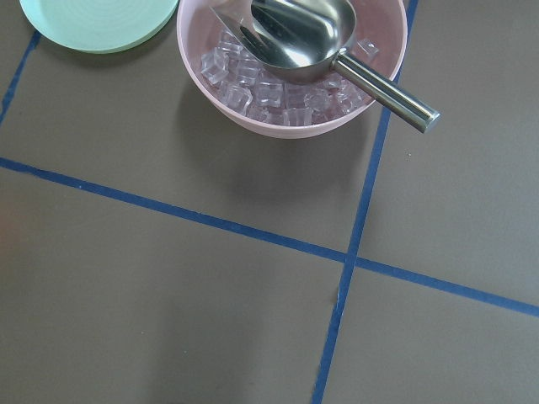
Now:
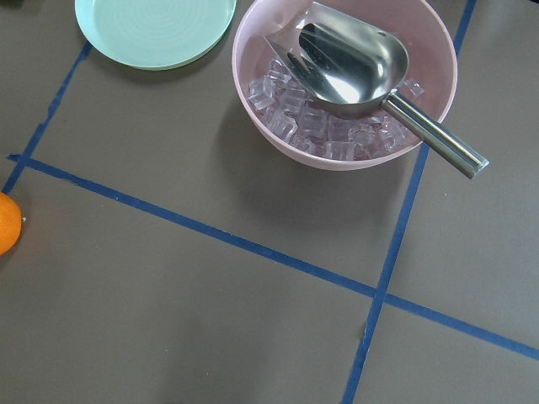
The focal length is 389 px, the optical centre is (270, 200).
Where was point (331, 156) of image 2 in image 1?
[289, 124]
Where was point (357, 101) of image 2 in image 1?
[308, 64]
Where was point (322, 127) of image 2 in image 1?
[279, 96]
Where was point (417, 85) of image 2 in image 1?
[371, 45]
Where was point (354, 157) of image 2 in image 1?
[312, 123]
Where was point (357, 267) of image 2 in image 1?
[326, 234]
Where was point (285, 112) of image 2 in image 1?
[241, 84]
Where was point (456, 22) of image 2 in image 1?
out of view
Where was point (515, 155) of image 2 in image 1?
[477, 109]
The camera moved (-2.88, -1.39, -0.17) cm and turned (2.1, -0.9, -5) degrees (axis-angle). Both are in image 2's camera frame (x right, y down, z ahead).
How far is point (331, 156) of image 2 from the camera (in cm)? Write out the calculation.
In image 1: (289, 124)
Lens distortion: small
With the camera's turn undone = (289, 124) rotated by (-2.1, 0.9, 5) degrees = (301, 141)
Parallax in x = 301 - 331 = -30 px
Pixels from centre = 301 - 270 = 31 px
Depth = (focal length · move right - pixels from centre · move ahead) / parallax = (389 · (-2.88) - 31 · (-0.17)) / (-30) = (-1120.32 - (-5.27)) / (-30) = -1115.05 / (-30) = 37.2 cm
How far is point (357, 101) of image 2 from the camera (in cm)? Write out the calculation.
In image 1: (308, 64)
Lens distortion: small
With the camera's turn undone = (308, 64) rotated by (-2.1, 0.9, 5) degrees = (325, 84)
Parallax in x = 325 - 357 = -32 px
Pixels from centre = 325 - 270 = 55 px
Depth = (focal length · move right - pixels from centre · move ahead) / parallax = (389 · (-2.88) - 55 · (-0.17)) / (-32) = (-1120.32 - (-9.35)) / (-32) = -1110.97 / (-32) = 34.7 cm
